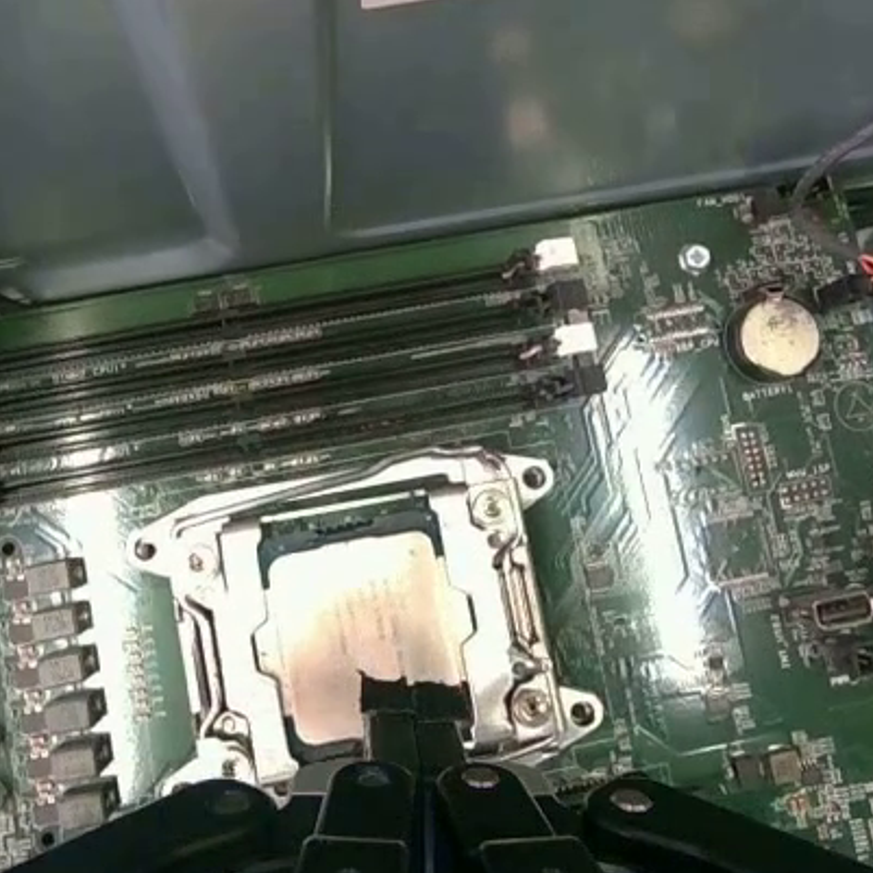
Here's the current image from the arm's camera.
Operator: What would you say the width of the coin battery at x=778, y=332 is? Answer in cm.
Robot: roughly 2.4 centimetres
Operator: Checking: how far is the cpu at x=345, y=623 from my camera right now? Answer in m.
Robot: roughly 0.198 metres
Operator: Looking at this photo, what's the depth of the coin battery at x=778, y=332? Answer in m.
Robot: roughly 0.213 metres
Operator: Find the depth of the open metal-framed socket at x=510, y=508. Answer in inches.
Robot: roughly 8.1 inches
